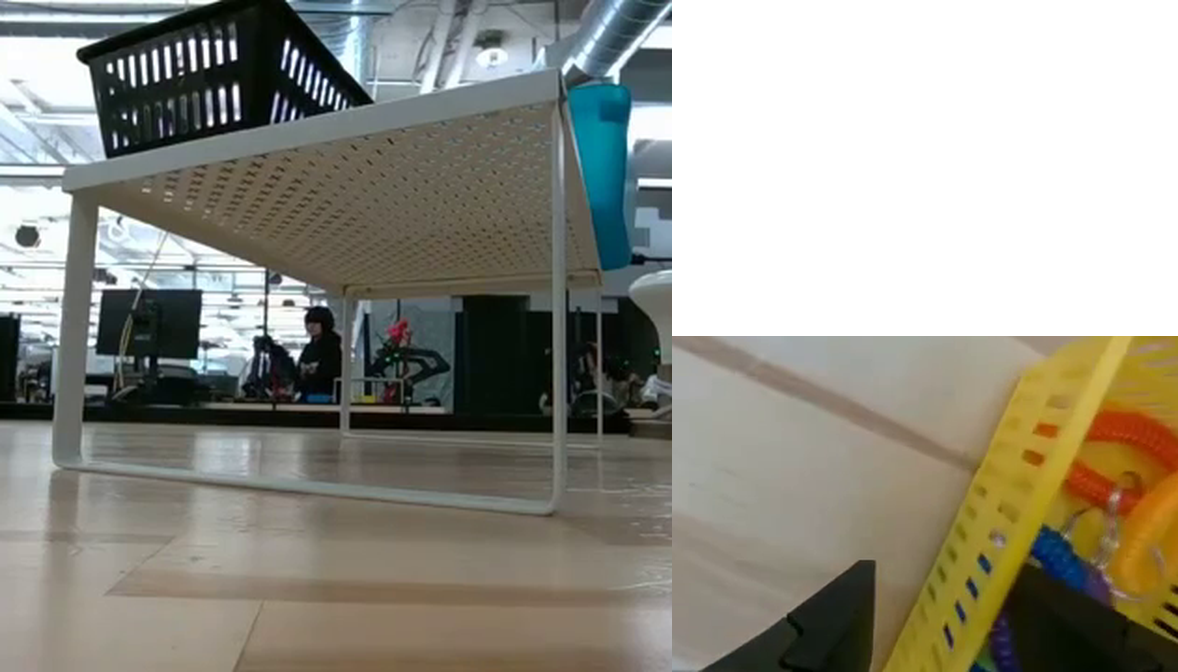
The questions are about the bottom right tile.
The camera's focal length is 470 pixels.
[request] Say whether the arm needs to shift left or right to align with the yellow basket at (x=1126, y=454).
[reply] right
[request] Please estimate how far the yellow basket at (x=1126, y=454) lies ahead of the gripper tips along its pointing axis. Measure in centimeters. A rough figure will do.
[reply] Roughly 6 centimeters.
